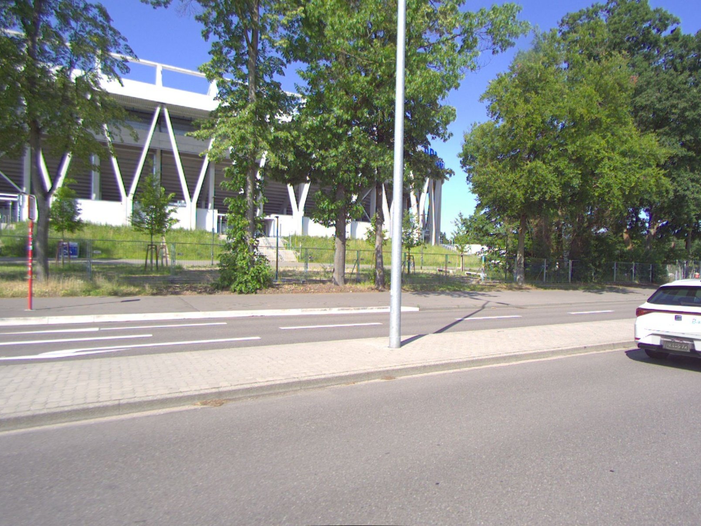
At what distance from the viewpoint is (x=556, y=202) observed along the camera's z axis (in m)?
26.2

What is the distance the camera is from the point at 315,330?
10.2m

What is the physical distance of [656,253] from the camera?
4301 centimetres

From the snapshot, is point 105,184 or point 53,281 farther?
point 105,184

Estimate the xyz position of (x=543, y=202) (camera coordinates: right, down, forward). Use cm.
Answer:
(1159, -348, 2571)

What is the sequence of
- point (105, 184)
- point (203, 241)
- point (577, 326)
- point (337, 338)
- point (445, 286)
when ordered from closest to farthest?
1. point (337, 338)
2. point (577, 326)
3. point (445, 286)
4. point (203, 241)
5. point (105, 184)

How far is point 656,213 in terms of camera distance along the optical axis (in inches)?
1881

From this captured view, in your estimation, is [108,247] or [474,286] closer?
[474,286]

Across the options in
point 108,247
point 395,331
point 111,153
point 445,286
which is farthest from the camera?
point 108,247

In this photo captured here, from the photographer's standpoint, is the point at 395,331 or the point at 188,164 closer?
the point at 395,331

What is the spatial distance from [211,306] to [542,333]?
31.3 feet

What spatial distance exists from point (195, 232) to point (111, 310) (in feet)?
156

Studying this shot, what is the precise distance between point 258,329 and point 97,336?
327 centimetres

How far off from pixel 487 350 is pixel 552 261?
115 ft

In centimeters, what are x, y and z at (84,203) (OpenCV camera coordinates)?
(-3439, -745, 5669)

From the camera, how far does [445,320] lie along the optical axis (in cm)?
1258

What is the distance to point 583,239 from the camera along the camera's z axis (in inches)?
1553

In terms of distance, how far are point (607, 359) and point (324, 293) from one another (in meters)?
13.1

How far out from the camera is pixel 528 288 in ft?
87.5

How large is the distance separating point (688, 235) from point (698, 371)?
63363mm

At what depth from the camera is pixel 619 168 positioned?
24050 millimetres

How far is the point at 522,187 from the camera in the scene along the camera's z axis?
2483cm

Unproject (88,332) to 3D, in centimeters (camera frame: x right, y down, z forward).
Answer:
(-563, 145, 940)
